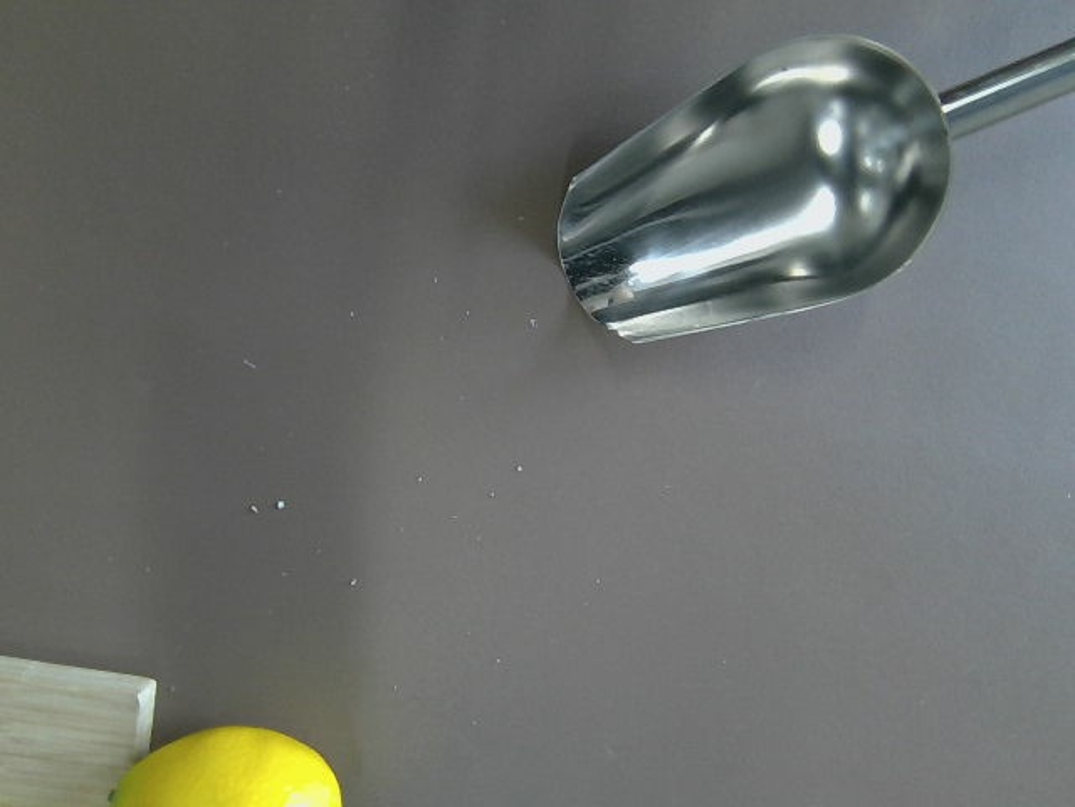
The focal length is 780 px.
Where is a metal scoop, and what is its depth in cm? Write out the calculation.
Pixel: (756, 187)
Edge pixels: (775, 51), (872, 284)
Apparent span = √((872 − 775)² + (284 − 51)²) = 252 px
Actual span ≈ 9.9 cm
Depth = focal length × actual span / apparent span = 780 × 9.9 / 252 = 30.6 cm
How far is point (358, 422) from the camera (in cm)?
33.2
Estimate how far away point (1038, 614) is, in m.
0.366
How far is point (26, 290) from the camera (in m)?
0.316
